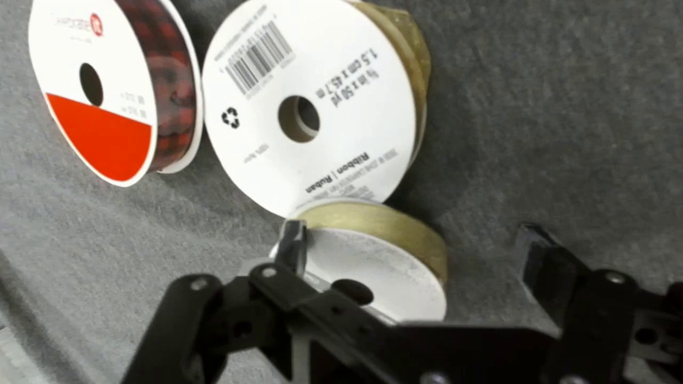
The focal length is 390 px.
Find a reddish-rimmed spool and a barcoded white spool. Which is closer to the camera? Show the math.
Reddish-rimmed spool: pixel (106, 90), depth ≈ 16.7 cm
Barcoded white spool: pixel (342, 64), depth ≈ 14.1 cm
Comparison: 14.1 < 16.7
Closer: barcoded white spool
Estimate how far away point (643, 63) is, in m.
0.125
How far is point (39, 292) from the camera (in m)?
0.336
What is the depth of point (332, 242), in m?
0.157
